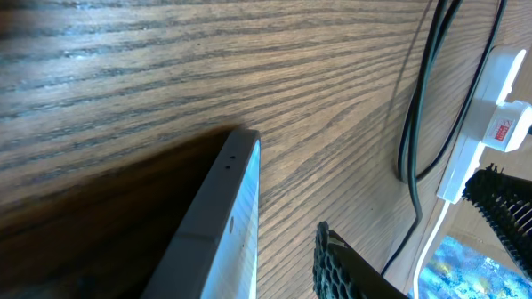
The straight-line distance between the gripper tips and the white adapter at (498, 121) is 34.8cm.
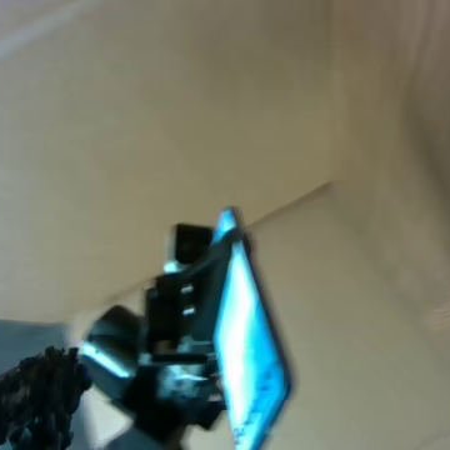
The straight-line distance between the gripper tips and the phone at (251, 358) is 15.5cm.
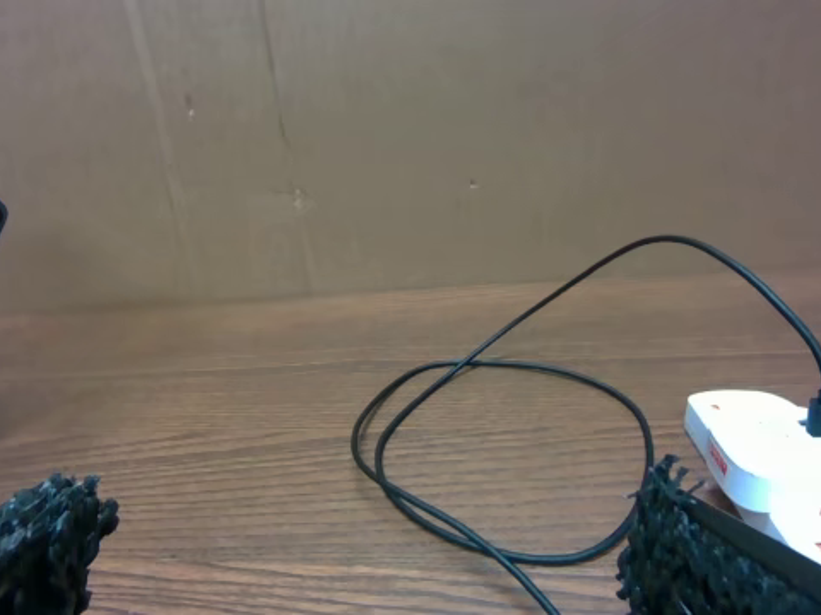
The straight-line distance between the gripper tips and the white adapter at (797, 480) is 27.1cm.
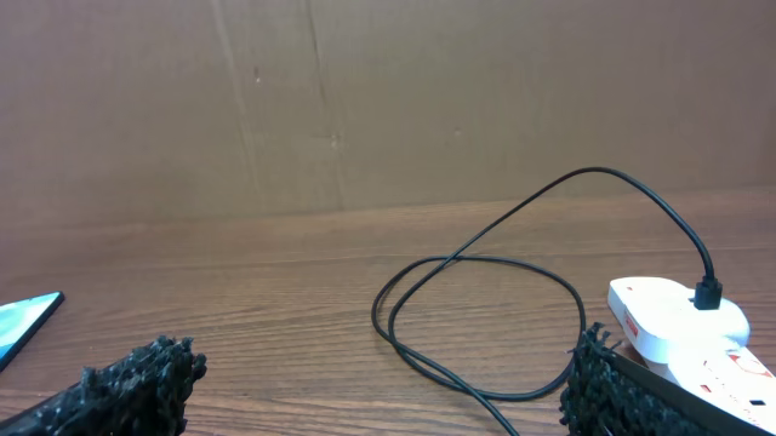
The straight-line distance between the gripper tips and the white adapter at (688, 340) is 27.1cm.
